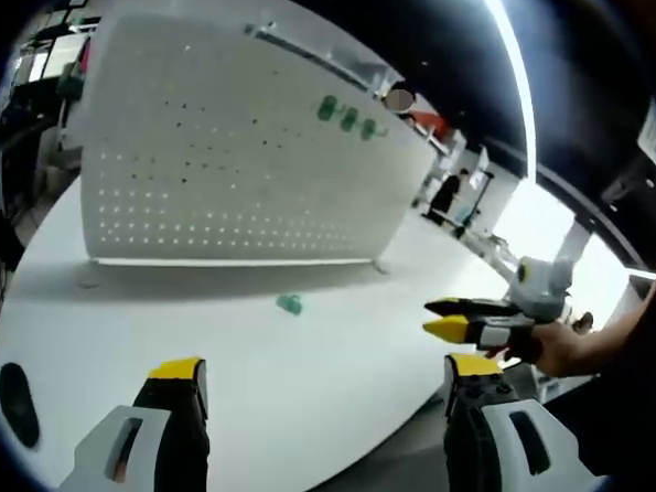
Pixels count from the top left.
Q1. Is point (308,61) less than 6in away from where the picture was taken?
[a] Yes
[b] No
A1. b

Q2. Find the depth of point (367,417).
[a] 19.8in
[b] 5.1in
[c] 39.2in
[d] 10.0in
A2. d

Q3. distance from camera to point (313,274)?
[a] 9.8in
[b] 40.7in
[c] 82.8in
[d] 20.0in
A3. d

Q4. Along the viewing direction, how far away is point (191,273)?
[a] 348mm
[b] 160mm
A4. a

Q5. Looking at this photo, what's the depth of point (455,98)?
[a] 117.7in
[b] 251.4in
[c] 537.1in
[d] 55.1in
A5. a

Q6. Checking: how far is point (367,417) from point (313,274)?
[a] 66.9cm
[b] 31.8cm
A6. b

